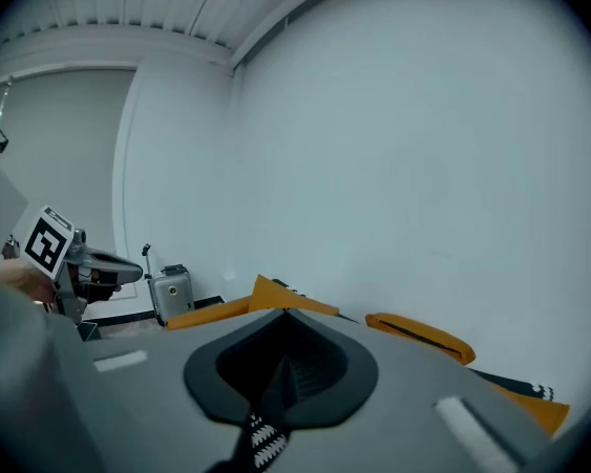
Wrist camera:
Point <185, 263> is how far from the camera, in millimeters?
Roughly 1378 millimeters from the viewpoint.

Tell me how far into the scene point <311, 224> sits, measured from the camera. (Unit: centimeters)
It's roughly 81.8 centimeters from the lens.

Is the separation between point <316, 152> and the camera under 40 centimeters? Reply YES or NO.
NO

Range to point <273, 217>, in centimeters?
Estimated at 102.0 centimeters.

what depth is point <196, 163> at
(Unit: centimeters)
Approximately 129.8 centimeters.

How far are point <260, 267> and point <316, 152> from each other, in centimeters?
roughly 86.8 centimeters

